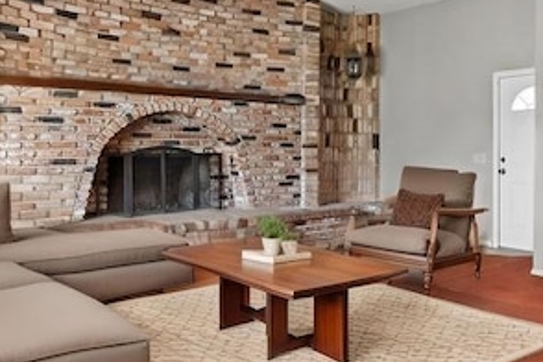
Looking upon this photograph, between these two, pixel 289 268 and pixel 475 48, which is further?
pixel 475 48

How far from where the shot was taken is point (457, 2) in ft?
20.5

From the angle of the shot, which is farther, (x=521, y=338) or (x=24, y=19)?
(x=24, y=19)

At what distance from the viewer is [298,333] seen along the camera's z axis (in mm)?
3465

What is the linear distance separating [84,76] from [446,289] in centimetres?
371

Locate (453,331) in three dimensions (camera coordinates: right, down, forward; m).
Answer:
(1.06, 0.87, 3.37)

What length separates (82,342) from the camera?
227 centimetres

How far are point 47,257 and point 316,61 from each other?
3883 mm

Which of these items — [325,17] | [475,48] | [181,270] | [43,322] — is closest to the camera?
[43,322]

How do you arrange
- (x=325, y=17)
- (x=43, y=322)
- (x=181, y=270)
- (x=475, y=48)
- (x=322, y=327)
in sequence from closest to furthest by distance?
(x=43, y=322) → (x=322, y=327) → (x=181, y=270) → (x=475, y=48) → (x=325, y=17)

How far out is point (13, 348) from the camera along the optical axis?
219 cm

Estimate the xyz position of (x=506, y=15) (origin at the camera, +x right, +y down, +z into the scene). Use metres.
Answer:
(2.43, -1.71, 5.72)

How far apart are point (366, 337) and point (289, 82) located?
4.01m

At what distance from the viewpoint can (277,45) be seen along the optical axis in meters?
6.73

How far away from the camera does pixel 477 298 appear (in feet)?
13.5

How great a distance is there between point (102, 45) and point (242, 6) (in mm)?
1582

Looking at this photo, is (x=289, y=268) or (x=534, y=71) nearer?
(x=289, y=268)

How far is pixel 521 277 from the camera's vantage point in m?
4.71

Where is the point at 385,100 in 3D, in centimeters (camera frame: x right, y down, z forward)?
(145, -102, 730)

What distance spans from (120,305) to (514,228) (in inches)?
153

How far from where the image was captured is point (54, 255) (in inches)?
158

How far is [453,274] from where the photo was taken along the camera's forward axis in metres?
4.89

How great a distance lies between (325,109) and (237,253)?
3.89 meters
